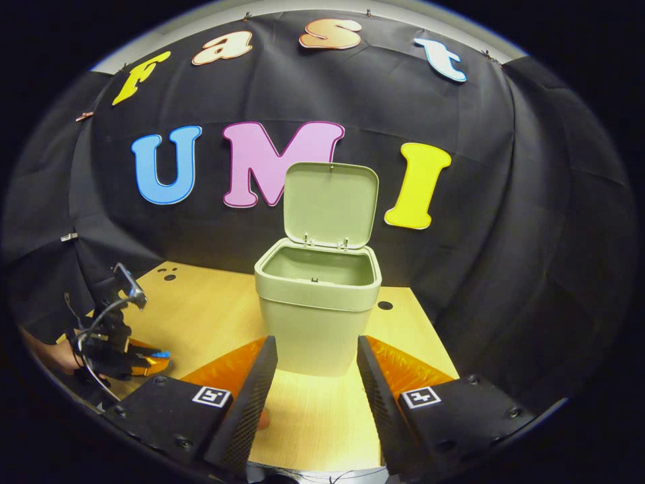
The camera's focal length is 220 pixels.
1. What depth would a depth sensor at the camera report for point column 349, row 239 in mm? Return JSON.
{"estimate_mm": 458}
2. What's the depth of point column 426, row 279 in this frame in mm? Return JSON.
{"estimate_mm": 741}
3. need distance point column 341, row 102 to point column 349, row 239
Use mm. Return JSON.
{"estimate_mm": 418}
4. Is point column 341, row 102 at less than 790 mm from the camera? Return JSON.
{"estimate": true}
